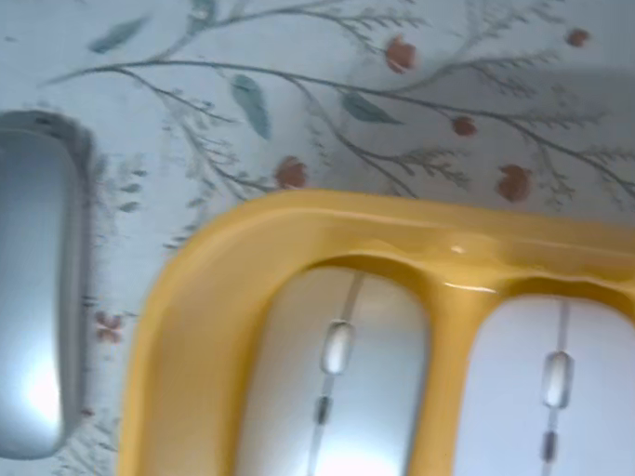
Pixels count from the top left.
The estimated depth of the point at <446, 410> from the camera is 204 millimeters.
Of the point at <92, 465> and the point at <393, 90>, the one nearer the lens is the point at <393, 90>.
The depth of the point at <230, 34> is 246 millimeters.
